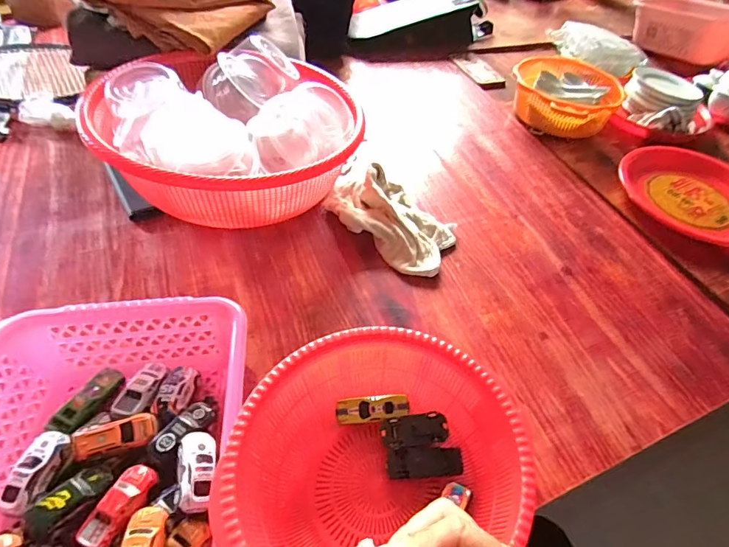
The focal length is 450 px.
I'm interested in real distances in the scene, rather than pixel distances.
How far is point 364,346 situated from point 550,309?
0.274 m

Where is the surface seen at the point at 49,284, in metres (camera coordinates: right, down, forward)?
(-0.366, 0.013, 0.571)

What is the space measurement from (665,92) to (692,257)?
464 millimetres

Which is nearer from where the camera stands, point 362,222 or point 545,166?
point 362,222

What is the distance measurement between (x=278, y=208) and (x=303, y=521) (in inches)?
16.09

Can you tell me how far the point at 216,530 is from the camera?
1.056 feet

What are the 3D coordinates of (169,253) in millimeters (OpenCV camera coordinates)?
(-250, -26, 614)

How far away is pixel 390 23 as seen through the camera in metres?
1.062

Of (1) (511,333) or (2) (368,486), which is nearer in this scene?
(2) (368,486)

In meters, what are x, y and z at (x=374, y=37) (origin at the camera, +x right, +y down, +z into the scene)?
(0.027, -0.557, 1.062)

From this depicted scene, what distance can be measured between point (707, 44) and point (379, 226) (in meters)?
1.098

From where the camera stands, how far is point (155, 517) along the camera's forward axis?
37.3cm

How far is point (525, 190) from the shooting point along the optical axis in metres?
0.717

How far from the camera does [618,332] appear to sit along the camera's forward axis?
53.8 centimetres

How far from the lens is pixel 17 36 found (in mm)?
981

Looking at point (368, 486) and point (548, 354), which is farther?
point (548, 354)

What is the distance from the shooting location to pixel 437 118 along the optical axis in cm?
88.7

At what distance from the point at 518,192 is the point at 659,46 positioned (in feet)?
2.712

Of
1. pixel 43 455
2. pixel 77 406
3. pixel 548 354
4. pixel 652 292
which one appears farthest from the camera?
pixel 652 292

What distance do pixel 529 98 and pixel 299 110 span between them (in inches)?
18.46

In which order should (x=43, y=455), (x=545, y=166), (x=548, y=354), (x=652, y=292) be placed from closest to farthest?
(x=43, y=455) < (x=548, y=354) < (x=652, y=292) < (x=545, y=166)

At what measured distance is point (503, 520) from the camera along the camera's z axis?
1.137 ft

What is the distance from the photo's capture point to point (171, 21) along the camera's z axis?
702 mm
